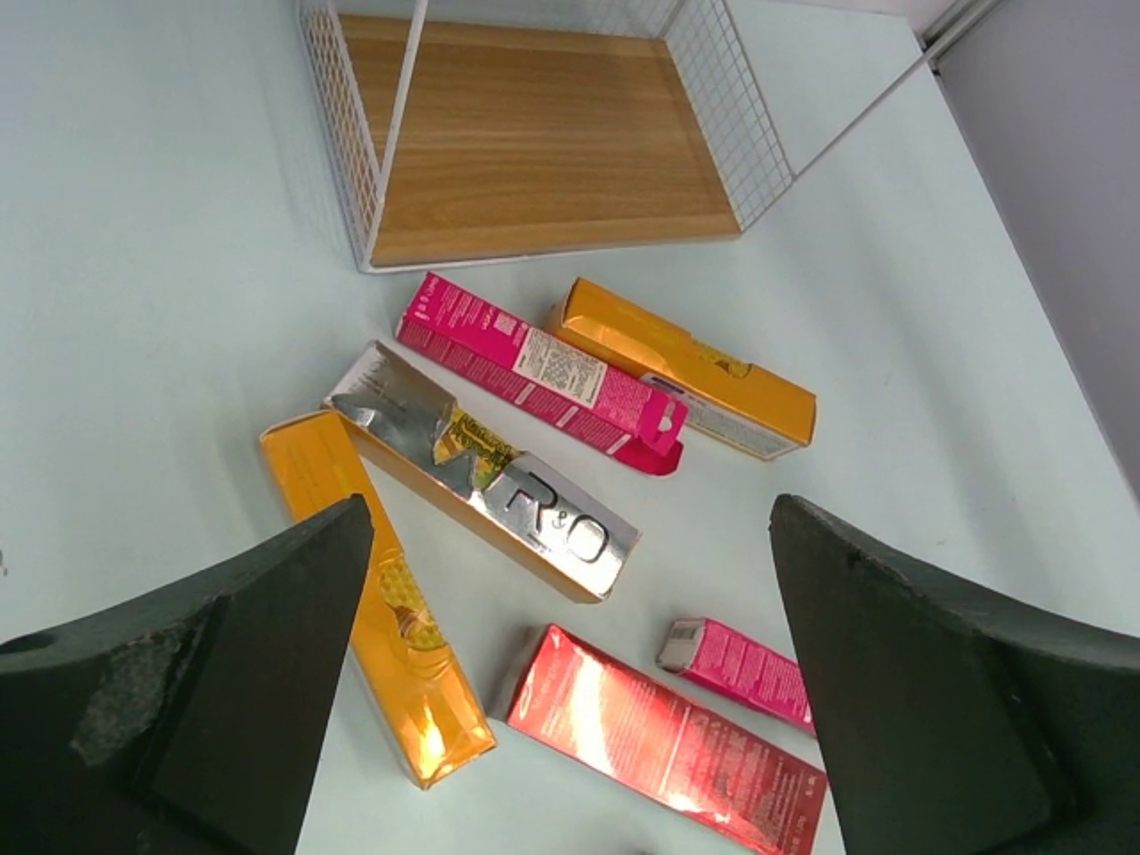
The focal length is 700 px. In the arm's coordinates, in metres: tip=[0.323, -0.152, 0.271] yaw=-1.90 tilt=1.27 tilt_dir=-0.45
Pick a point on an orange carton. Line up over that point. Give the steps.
Orange carton: pixel (378, 624)
Going straight down, the gripper lands at: (412, 617)
Gap right in the picture ≈ -0.016 m
Gap up in the picture ≈ -0.003 m
Picture right, in the arm's axes = (cos(yaw), sin(yaw)) = (cos(-1.90), sin(-1.90)) = (-0.323, -0.946)
Picture up, in the arm's axes = (-sin(yaw), cos(yaw)) = (0.946, -0.323)
Move = gap right × picture right + gap up × picture up = -0.016 × (-0.323, -0.946) + (-0.003) × (0.946, -0.323) = (0.002, 0.016) m
New position = tip + move = (0.323, -0.152) + (0.002, 0.016) = (0.325, -0.136) m
Distance to move = √(0.002² + 0.016²) = 0.016 m
Lined up already (within 0.02 m)? 0.016 < 0.02, so yes
